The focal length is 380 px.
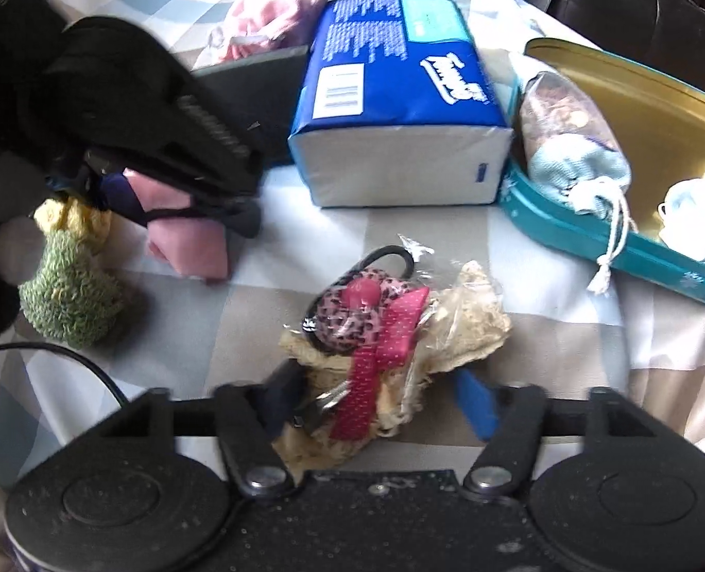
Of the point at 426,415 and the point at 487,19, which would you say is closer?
the point at 426,415

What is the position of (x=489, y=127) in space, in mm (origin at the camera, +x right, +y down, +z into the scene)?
(57, -67, 145)

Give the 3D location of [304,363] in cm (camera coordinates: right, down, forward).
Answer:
(-1.6, 2.6, 12.8)

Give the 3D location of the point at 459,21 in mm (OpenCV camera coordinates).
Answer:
(62, -162, 188)

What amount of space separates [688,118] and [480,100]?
0.251 metres

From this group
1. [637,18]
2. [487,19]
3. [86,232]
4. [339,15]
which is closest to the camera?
[86,232]

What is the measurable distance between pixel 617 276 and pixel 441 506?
7.80 inches

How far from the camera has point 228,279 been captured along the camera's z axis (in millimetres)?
189

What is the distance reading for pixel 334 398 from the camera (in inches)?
4.77

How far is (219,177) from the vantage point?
0.374 feet

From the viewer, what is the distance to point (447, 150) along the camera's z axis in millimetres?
159

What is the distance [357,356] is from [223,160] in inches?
2.90

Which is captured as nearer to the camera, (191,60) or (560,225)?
(560,225)

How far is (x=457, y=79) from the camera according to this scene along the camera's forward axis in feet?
0.512

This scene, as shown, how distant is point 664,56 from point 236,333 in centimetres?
113.5

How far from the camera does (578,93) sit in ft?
0.586

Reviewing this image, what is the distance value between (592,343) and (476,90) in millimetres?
134

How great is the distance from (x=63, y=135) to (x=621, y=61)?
36.4 cm

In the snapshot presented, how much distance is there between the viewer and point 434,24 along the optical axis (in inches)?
7.24

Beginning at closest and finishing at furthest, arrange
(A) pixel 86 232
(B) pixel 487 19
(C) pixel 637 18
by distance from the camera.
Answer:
1. (A) pixel 86 232
2. (B) pixel 487 19
3. (C) pixel 637 18

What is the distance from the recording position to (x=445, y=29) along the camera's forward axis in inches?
7.11

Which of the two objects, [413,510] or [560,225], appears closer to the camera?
[413,510]

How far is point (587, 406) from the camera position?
75mm
